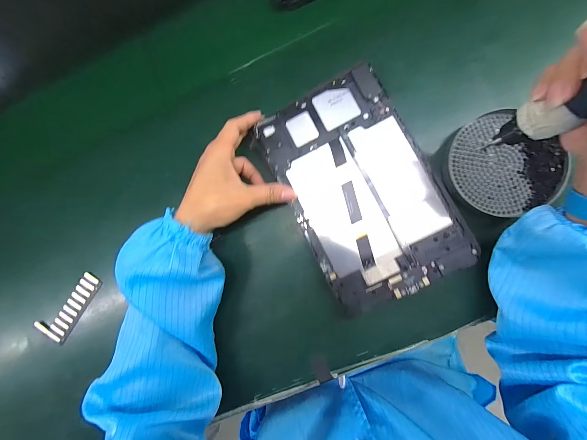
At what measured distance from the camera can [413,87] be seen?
29.6cm

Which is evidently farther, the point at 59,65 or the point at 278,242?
the point at 59,65

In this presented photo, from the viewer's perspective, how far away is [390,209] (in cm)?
26.6

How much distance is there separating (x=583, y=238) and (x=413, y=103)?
199mm

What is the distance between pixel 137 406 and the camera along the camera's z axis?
0.231m

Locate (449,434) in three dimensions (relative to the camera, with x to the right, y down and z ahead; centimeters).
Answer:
(14.6, 20.1, 23.5)

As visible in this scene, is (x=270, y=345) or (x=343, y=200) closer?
(x=343, y=200)

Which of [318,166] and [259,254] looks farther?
[259,254]

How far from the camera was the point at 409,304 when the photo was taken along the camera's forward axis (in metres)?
0.309

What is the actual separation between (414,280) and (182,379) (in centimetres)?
25.2

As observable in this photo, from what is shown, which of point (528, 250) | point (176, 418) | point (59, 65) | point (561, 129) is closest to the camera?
point (561, 129)

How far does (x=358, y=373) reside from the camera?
33.4 cm

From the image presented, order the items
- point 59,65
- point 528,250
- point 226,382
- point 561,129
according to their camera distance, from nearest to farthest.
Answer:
point 561,129 < point 528,250 < point 226,382 < point 59,65

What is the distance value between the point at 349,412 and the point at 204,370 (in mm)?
162

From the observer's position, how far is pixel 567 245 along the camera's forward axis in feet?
0.624

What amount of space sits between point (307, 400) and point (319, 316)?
0.115 metres

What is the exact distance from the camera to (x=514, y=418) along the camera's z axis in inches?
9.97

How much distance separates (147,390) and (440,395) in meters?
0.296

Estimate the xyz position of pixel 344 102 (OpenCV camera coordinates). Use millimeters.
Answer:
(56, -129, 276)

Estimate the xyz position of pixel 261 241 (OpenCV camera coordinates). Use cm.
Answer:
(-3.9, 2.6, 30.7)

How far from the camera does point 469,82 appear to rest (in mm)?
283

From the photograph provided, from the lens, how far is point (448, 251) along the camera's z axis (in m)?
0.255

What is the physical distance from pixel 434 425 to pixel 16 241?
101.0cm
